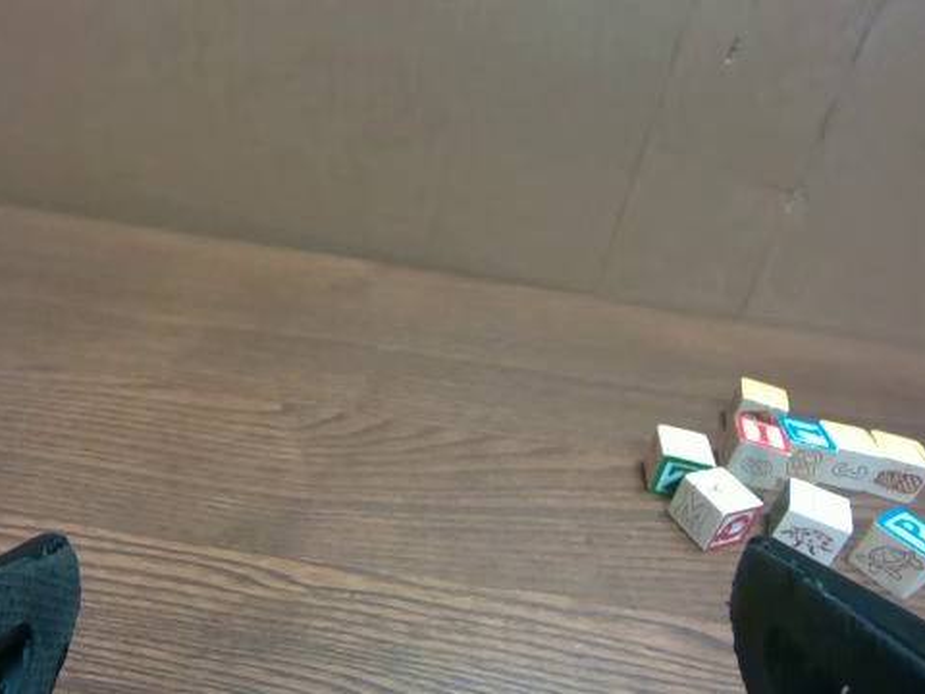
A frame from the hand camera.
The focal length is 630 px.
In the left-right direction, the pale block at pixel x=810, y=513 is displaced from the claw by 22.2 cm to the right.
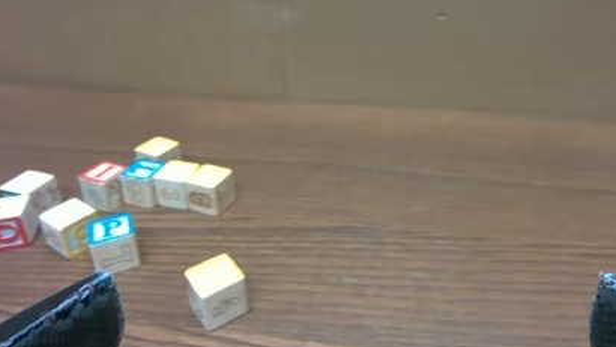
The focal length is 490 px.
In the left-right direction, the pale block at pixel x=65, y=220 is displaced from the claw by 21.9 cm to the left.
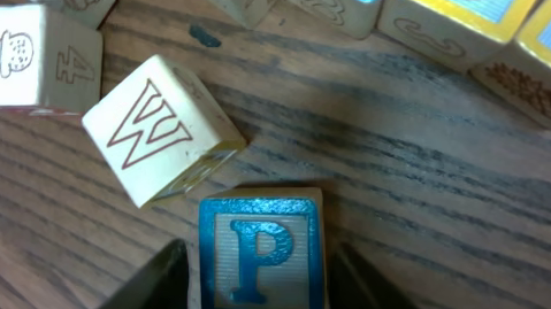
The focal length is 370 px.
In the left-right direction, the pale block at pixel x=31, y=51 is displaced from the claw by 6.6 cm to the left.
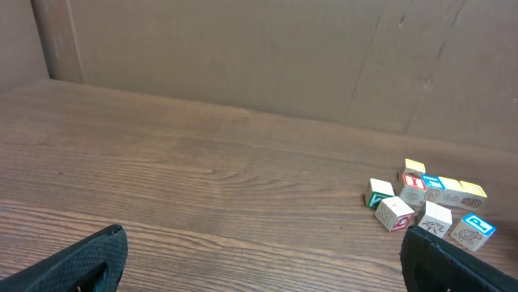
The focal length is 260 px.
In the left-right direction, the pale block at pixel x=434, y=215 is displaced from the claw by 22.3 cm to the right.
